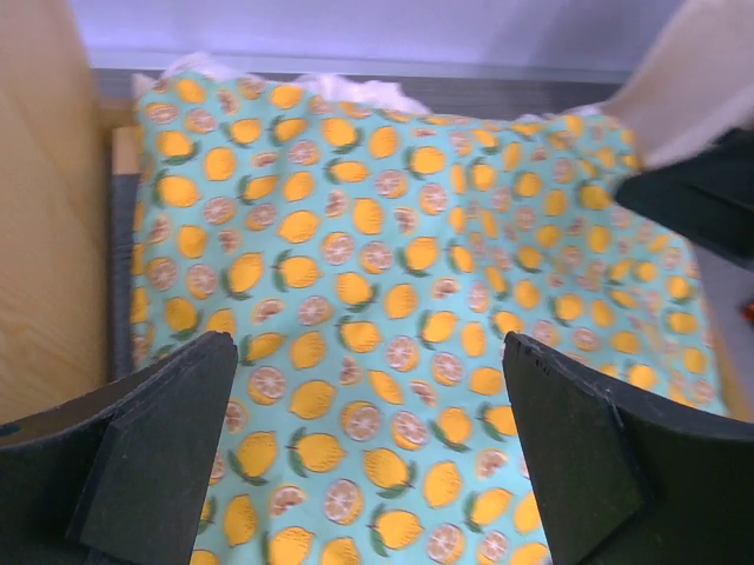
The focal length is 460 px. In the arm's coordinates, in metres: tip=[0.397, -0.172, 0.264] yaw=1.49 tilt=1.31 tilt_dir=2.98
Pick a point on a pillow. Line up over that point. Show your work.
Pillow: at (368, 246)
Spot straight below the gripper: (310, 396)
Gap right in the picture ≈ 0.027 m
Gap up in the picture ≈ 0.087 m
Picture right, in the arm's axes = (cos(yaw), sin(yaw)) = (cos(1.49), sin(1.49)) = (0.081, 0.997)
Picture up, in the arm's axes = (-sin(yaw), cos(yaw)) = (-0.997, 0.081)
Move = gap right × picture right + gap up × picture up = 0.027 × (0.081, 0.997) + 0.087 × (-0.997, 0.081) = (-0.085, 0.034) m
New position = tip + move = (0.397, -0.172) + (-0.085, 0.034) = (0.312, -0.138) m
Distance to move = √((-0.085)² + 0.034²) = 0.092 m
Lined up to begin with (within 0.02 m)? 0.092 ≥ 0.02, so no
